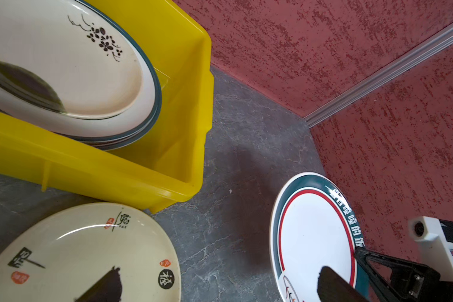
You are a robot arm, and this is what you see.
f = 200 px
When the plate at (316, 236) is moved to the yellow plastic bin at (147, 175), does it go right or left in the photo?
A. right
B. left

B. left

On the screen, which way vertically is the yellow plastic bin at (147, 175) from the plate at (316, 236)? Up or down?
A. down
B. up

B. up

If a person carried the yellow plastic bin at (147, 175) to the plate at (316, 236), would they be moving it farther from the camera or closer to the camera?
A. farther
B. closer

A. farther

